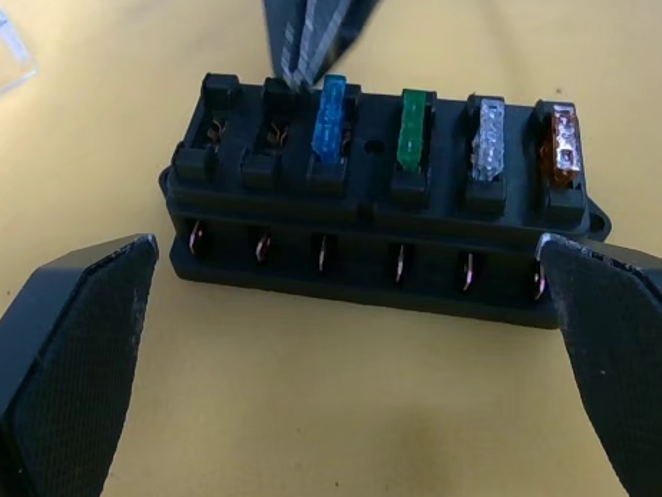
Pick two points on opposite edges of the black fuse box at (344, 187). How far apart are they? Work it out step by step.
Physical size ≈ 9.7 cm
Opposite edges: (171, 164), (610, 223)
Size in pixels = √((610 - 171)² + (223 - 164)²) = 443 px
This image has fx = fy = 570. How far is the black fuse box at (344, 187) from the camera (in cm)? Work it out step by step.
Distance from the camera = focal length · physical size / size in pixels = 570 · 9.7 / 443 = 12.5 cm
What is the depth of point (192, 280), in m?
0.14
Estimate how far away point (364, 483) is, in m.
0.11
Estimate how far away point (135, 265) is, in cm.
9.2
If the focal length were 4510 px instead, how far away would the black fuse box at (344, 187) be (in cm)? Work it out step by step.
Distance from the camera = focal length · physical size / size in pixels = 4510 · 9.7 / 443 = 98.8 cm
